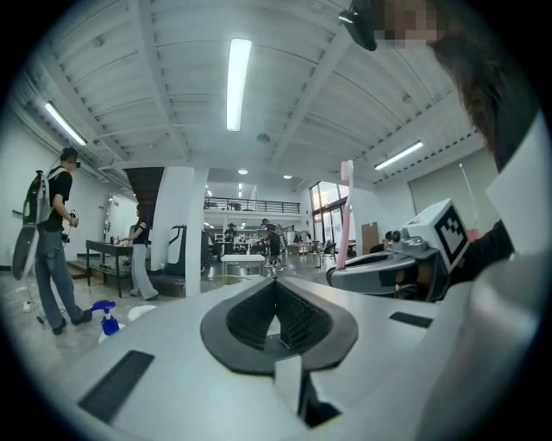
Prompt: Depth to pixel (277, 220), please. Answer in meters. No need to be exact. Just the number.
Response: 5.17

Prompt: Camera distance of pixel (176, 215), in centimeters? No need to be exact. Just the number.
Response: 235

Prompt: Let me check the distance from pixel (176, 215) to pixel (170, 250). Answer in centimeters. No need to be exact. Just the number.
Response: 73

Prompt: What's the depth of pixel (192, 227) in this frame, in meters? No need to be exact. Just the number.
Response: 2.09

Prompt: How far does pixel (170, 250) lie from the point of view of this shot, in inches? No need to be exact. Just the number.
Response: 87

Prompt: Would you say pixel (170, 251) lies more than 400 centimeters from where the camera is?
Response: No.

